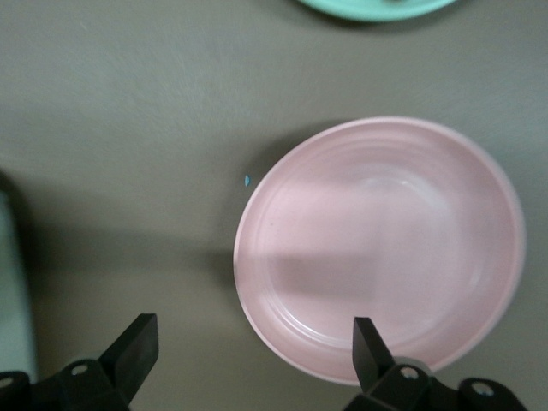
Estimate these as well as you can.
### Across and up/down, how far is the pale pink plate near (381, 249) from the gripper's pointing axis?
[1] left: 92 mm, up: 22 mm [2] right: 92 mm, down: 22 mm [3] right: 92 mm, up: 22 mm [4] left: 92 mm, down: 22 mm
3

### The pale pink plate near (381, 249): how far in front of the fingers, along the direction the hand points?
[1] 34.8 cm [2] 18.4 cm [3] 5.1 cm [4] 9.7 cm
4

